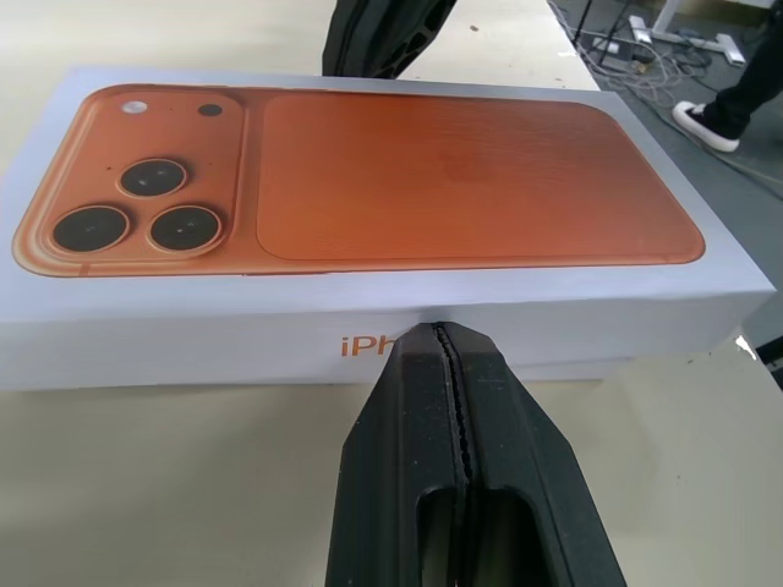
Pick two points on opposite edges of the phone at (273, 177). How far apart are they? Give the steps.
Actual size ~ 15.2 cm
Opposite edges: (43, 181), (655, 173)
Apparent size = sqrt((655 - 43)**2 + (181 - 173)**2) = 612 px
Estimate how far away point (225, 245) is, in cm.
9.9
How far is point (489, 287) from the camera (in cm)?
9.7
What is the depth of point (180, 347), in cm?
9.6
